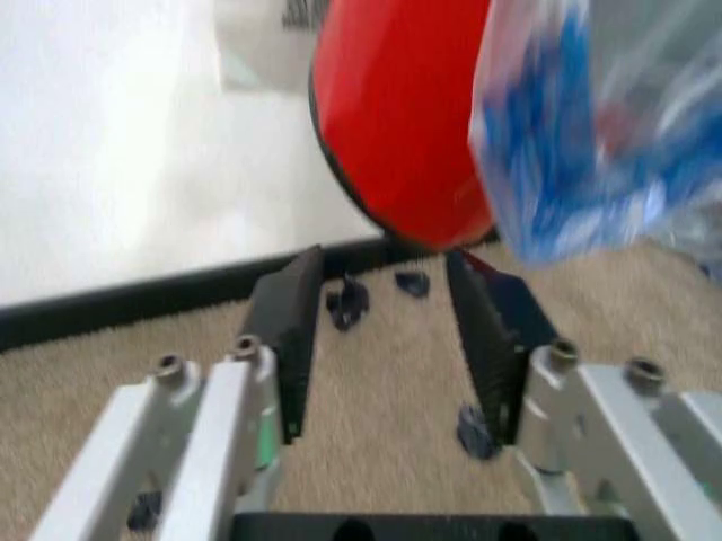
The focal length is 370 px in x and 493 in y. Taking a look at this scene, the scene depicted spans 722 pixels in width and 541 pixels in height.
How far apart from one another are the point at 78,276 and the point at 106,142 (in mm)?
143

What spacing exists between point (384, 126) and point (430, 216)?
0.059m

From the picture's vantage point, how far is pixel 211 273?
0.503 meters

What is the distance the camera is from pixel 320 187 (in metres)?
0.501

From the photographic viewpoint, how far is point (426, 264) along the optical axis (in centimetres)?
63.6

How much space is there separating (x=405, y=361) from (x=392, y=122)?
33.5 cm

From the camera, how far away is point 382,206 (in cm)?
26.1

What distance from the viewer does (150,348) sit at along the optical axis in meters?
0.475

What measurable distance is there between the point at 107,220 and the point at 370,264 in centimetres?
36.0

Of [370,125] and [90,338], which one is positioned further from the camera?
[90,338]

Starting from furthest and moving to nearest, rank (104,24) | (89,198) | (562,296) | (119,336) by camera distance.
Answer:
1. (562,296)
2. (119,336)
3. (89,198)
4. (104,24)

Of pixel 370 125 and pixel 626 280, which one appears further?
pixel 626 280

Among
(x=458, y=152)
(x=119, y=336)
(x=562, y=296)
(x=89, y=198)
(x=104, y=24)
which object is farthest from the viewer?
(x=562, y=296)

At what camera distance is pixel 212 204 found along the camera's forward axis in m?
0.455

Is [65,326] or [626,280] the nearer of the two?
[65,326]

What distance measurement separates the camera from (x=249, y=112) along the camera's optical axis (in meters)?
0.416

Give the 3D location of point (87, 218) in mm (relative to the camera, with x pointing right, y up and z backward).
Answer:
(-306, 49, -408)

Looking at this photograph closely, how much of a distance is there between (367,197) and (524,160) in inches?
5.93

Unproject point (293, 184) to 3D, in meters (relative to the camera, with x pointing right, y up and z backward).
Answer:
(-0.086, 0.090, -0.483)

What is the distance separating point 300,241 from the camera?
534 mm

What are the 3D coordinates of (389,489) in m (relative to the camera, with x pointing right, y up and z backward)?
(0.034, -0.178, -0.406)

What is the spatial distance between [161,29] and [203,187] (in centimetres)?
13.5

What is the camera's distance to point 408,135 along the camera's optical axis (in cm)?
22.2
